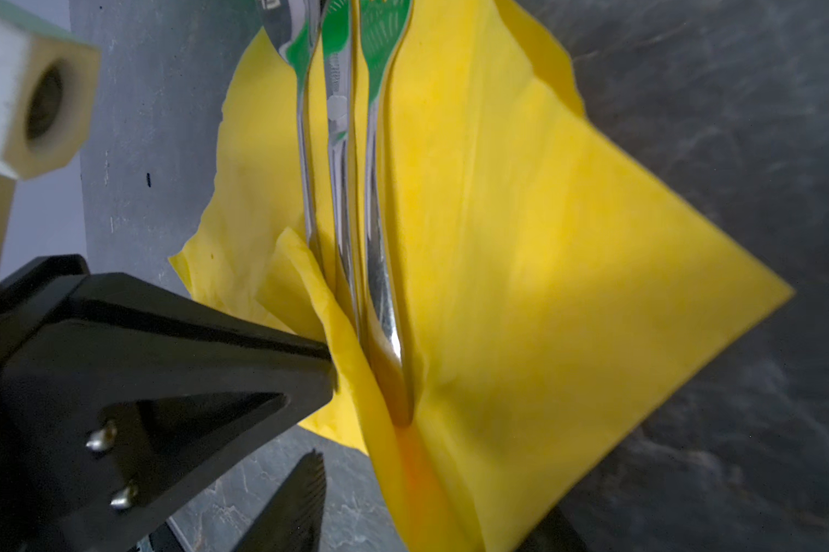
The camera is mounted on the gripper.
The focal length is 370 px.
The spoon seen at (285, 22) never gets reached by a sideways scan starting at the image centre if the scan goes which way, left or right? right
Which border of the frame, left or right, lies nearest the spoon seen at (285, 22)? left
